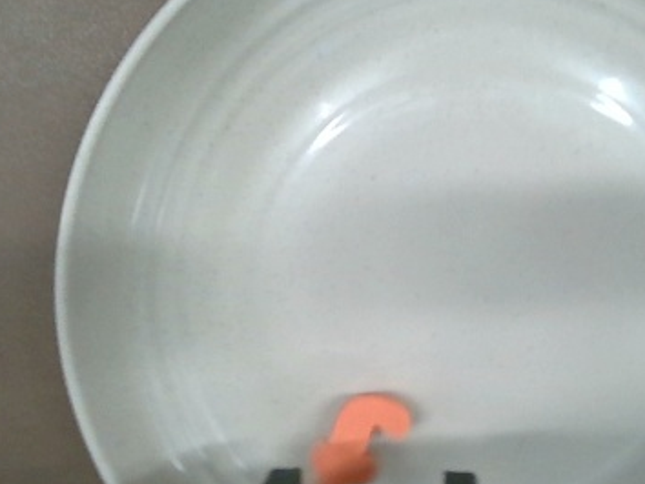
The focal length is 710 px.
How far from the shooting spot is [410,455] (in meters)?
0.18

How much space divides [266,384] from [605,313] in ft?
0.29

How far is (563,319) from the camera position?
17.3cm

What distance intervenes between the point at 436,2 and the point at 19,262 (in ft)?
0.41

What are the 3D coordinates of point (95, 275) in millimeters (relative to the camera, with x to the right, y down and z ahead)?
(-52, 8, 171)

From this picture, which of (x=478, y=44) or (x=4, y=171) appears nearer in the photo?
(x=478, y=44)

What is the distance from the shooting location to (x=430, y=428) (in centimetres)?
18.0

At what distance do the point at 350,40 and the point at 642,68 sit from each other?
0.07 meters

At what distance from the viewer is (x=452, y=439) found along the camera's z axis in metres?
0.18

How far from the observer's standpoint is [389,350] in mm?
179

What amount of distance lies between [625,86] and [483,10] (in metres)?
0.04

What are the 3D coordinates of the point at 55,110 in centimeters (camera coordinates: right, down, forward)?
(-6.5, -3.3, 18.6)

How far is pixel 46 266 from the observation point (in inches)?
7.60

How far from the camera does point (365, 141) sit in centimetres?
17.2

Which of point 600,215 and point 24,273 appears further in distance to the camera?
point 24,273

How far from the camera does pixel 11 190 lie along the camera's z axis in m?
0.19

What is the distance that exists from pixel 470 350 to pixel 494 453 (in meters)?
0.03

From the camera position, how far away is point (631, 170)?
0.540 ft

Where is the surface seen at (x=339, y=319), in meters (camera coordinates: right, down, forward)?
(0.005, 0.020, 0.180)
